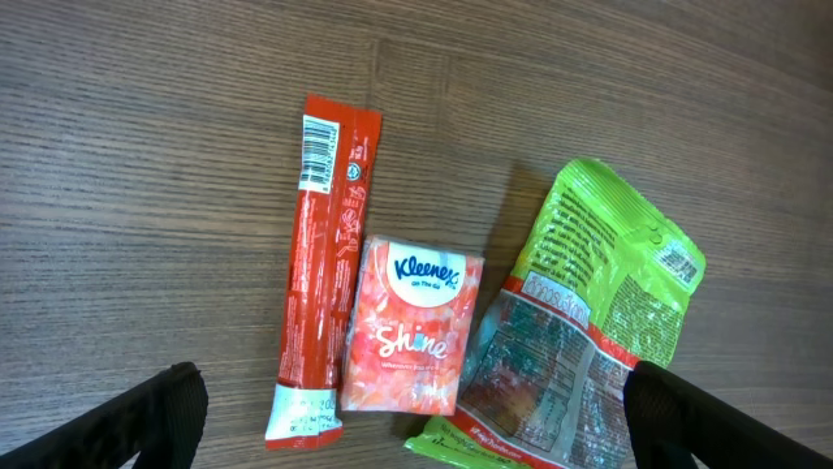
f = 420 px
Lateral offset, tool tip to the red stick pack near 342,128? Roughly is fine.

The arm's lateral step to align the jaws with the red stick pack is 3 cm left.

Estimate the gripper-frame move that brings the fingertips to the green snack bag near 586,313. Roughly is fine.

In the end effector's own frame, reaching the green snack bag near 586,313 takes a move of 9 cm right, 6 cm down and 11 cm forward.

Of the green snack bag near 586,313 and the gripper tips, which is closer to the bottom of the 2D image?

The gripper tips are nearer the bottom of the 2D image than the green snack bag near 586,313.

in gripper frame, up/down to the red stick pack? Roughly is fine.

In the gripper frame, the vertical correction needed to align with the red stick pack is 3 cm up.

